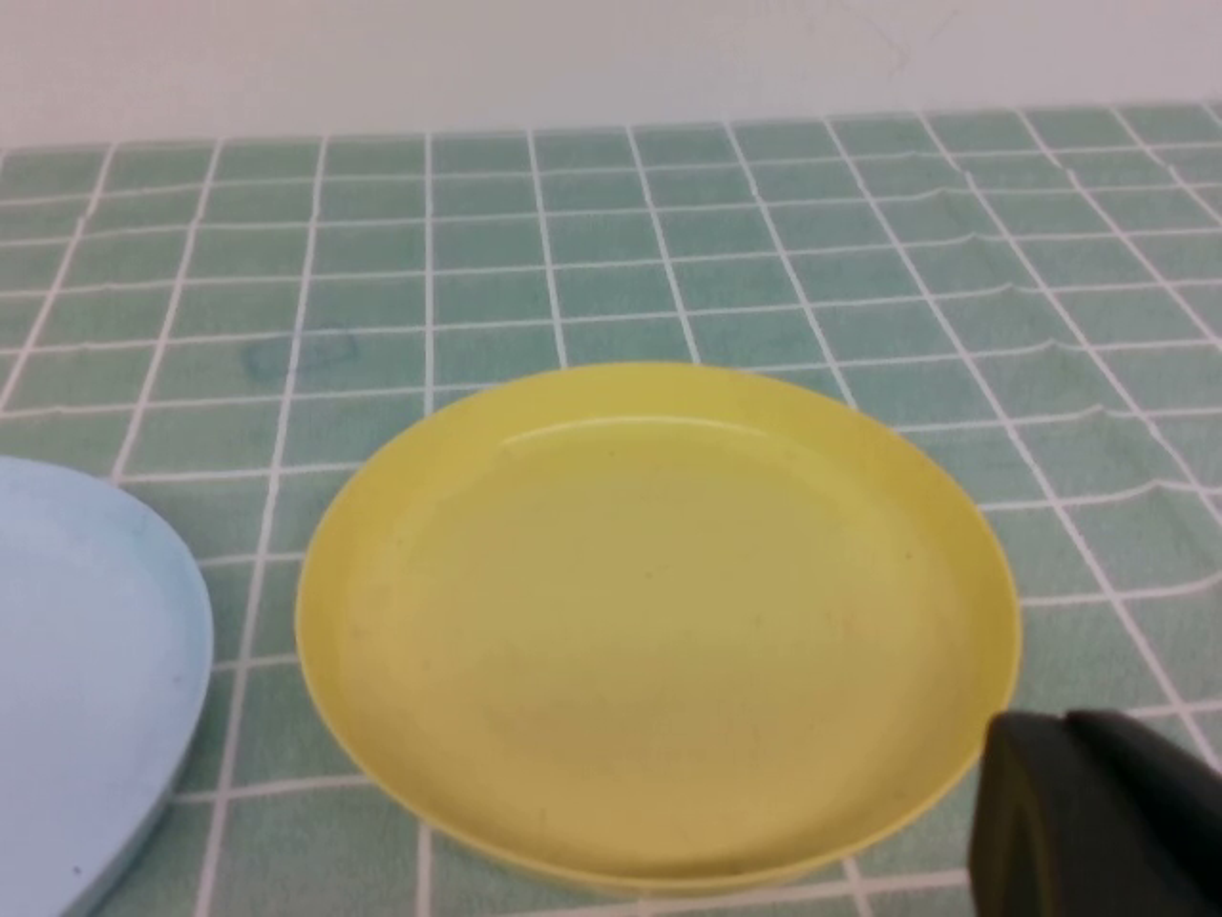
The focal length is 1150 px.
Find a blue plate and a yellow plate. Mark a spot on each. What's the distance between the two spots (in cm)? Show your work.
Blue plate: pixel (88, 669), depth: about 30.7 cm
Yellow plate: pixel (652, 612), depth: about 32.2 cm
Difference across the image: about 15.0 cm
Depth difference = 32.2 - 30.7 = 1.5 cm
Total distance = sqrt(difference across the image^2 + depth difference^2) = sqrt(15.0^2 + 1.5^2) = 15.1 cm
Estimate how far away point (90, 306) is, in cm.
42.4
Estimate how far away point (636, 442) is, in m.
0.374
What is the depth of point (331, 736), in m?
0.291
